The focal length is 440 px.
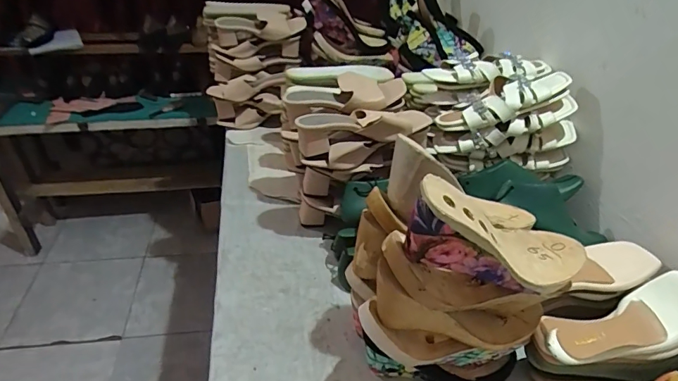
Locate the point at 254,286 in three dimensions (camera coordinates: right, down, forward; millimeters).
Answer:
(-146, 167, 758)

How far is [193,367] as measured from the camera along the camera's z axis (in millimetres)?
1427

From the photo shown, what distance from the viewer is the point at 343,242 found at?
2.512 ft

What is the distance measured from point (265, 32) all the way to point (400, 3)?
39.3 centimetres

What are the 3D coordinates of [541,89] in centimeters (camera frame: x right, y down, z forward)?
(35.9, -17.9, 79.6)

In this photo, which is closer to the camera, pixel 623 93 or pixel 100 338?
pixel 623 93

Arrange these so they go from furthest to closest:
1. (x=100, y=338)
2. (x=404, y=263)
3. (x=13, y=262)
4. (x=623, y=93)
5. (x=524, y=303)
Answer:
(x=13, y=262)
(x=100, y=338)
(x=623, y=93)
(x=524, y=303)
(x=404, y=263)

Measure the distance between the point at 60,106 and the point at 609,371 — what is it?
161.0cm

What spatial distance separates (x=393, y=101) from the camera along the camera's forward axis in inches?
33.16

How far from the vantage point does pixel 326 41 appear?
113.2cm

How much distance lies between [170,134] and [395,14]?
1218 millimetres

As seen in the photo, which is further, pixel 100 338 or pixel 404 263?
pixel 100 338

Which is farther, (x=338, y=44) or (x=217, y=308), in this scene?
(x=338, y=44)

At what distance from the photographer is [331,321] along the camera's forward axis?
0.71 metres

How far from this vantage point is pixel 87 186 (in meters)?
1.75

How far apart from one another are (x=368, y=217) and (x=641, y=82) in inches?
18.79

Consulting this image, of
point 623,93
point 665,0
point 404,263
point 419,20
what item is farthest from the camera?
point 419,20

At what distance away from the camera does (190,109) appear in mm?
1592

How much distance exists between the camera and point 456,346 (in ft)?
1.90

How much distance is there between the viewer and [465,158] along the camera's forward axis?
0.86 metres

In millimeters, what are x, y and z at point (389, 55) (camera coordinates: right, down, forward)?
(138, -367, 1209)

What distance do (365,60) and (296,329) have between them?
2.349 feet

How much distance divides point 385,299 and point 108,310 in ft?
4.48
